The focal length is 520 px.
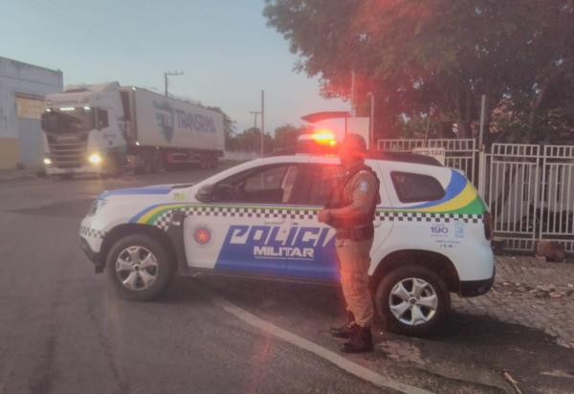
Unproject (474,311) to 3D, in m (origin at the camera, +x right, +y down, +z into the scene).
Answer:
(2.03, 1.23, 5.56)

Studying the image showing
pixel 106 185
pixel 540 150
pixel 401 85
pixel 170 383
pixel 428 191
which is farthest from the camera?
pixel 106 185

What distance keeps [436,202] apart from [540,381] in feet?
5.50

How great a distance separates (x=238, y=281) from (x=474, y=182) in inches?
219

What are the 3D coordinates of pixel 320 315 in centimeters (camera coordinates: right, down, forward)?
(33, 118, 516)

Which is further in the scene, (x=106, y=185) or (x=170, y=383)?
(x=106, y=185)

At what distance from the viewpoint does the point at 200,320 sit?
4883 millimetres

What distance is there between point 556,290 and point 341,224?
156 inches

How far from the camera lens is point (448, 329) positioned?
493 centimetres

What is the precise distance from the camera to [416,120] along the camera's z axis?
21.7 meters

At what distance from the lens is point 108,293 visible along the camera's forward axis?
569 centimetres

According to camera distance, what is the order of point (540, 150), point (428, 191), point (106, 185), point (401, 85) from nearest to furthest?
point (428, 191) → point (540, 150) → point (401, 85) → point (106, 185)

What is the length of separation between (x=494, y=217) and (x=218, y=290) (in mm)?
5546

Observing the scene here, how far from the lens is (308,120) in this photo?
43.5ft

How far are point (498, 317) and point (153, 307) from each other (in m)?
3.56

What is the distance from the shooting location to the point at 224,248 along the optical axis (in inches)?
204

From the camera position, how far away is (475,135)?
1711 centimetres

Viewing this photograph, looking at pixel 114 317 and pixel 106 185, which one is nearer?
pixel 114 317

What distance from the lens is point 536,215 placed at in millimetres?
8820

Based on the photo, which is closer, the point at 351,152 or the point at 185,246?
the point at 351,152

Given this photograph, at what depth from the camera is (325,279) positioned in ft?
16.1

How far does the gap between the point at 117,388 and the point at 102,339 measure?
92cm

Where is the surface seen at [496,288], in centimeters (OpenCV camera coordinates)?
(267, 116, 657)
